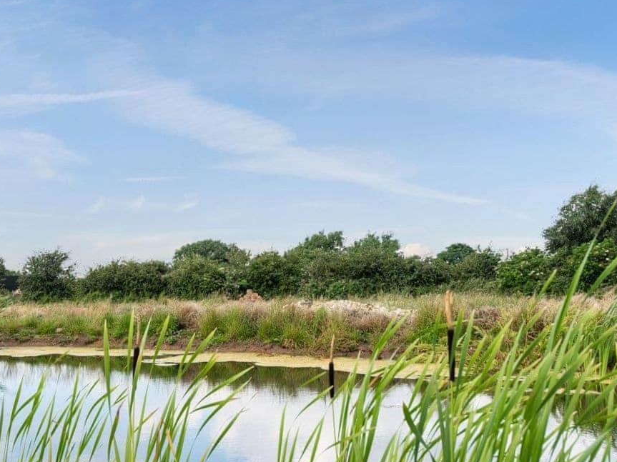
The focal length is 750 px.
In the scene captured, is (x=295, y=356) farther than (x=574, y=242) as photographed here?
No

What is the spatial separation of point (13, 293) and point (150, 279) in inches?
174

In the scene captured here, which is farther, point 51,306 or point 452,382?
point 51,306

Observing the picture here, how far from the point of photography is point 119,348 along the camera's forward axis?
37.4ft

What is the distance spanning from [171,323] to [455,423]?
33.3 ft

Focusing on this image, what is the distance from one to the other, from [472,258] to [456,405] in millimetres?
19397

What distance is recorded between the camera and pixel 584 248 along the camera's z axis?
16.8 metres

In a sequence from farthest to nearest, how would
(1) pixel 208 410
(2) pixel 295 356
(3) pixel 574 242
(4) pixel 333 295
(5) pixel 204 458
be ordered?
(3) pixel 574 242 → (4) pixel 333 295 → (2) pixel 295 356 → (1) pixel 208 410 → (5) pixel 204 458

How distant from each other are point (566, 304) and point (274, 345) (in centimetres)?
939

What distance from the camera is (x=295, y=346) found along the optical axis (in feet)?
34.5

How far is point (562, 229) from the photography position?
22572mm

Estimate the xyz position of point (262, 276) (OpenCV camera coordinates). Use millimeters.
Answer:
(-1227, 1222, 20100)

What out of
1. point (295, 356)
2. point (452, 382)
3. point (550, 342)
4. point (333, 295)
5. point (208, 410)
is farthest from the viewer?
point (333, 295)

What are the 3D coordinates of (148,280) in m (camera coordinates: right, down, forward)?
(-4.45, 1.39, 20.75)

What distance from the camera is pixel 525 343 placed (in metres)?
8.72

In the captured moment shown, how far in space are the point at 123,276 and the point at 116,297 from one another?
715mm

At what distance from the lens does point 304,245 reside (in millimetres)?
32893

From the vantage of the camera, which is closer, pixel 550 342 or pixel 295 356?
pixel 550 342

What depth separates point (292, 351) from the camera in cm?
1045

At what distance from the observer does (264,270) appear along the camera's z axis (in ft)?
65.8

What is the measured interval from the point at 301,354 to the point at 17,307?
7.80 m

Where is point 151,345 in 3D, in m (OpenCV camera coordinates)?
(-2.58, 1.88, 12.30)

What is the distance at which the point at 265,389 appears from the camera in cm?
703
